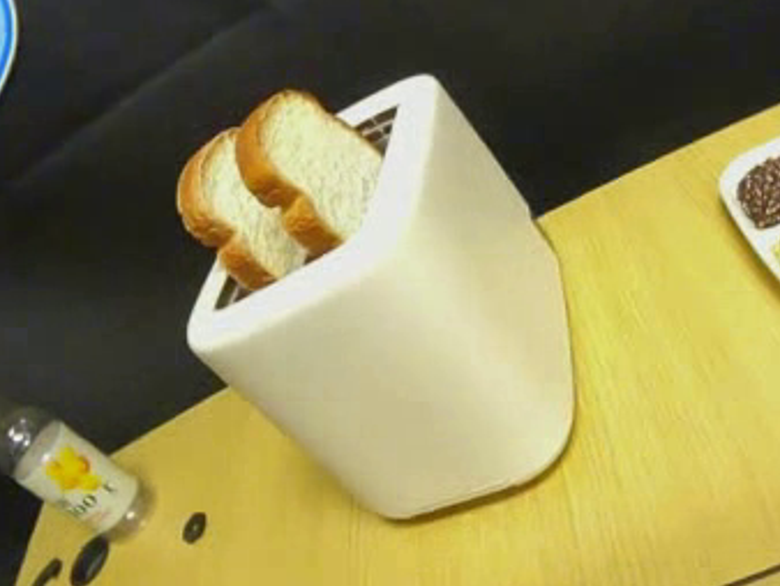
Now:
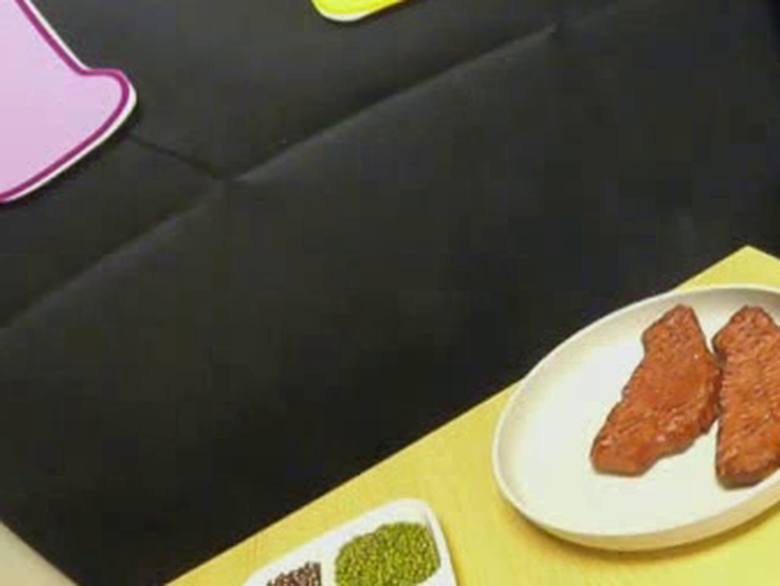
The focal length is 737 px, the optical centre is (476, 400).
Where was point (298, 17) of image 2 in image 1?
out of view
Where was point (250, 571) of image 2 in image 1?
[720, 163]
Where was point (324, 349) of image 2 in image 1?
[731, 11]
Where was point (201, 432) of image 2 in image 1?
[605, 73]
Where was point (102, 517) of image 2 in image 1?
hidden
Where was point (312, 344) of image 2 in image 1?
[722, 5]
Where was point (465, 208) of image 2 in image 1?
out of view
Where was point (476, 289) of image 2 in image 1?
out of view
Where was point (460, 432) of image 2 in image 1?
out of view
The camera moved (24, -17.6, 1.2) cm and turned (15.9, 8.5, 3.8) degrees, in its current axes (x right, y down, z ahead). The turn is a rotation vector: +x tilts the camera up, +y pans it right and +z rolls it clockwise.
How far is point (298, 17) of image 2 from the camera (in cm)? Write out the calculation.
In image 1: out of view, so can't triangulate
Depth by eye ≈ 50.0 cm
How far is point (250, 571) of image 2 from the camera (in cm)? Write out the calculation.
In image 1: (720, 163)
Lens distortion: too large to triangulate
Depth by eye ≈ 48.2 cm
